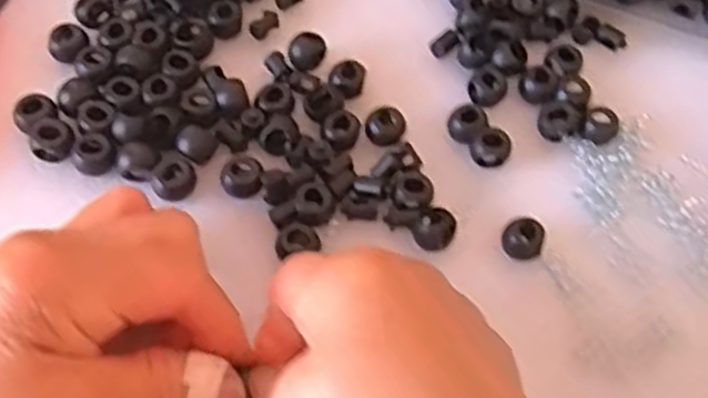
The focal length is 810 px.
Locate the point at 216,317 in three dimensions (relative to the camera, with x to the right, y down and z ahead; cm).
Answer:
(-4.6, 4.0, 27.1)

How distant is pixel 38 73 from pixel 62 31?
0.022m

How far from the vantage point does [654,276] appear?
0.322 meters

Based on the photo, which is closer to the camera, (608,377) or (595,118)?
(608,377)

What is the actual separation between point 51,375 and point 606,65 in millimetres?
278

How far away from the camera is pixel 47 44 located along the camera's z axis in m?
0.354

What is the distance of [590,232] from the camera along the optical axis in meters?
0.330

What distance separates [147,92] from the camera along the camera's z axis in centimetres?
34.0

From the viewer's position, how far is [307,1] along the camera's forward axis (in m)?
0.383

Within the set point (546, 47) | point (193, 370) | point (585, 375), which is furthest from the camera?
point (546, 47)

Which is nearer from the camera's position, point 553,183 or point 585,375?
point 585,375

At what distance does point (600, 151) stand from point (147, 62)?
0.200 m

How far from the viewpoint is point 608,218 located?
33.2 cm

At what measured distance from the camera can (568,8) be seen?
37.9 cm

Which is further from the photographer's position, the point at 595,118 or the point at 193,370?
the point at 595,118

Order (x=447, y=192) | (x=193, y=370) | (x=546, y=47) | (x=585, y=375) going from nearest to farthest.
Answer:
(x=193, y=370) → (x=585, y=375) → (x=447, y=192) → (x=546, y=47)

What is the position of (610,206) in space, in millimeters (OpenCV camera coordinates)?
(107, 3, 335)

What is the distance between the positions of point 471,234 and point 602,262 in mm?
54

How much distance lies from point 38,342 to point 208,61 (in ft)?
0.552

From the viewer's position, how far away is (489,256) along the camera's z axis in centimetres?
32.1

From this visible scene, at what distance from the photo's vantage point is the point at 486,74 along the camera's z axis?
35.9 centimetres

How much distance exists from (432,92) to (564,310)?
0.115m

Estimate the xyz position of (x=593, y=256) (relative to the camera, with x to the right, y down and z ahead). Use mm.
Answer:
(96, 23, 325)
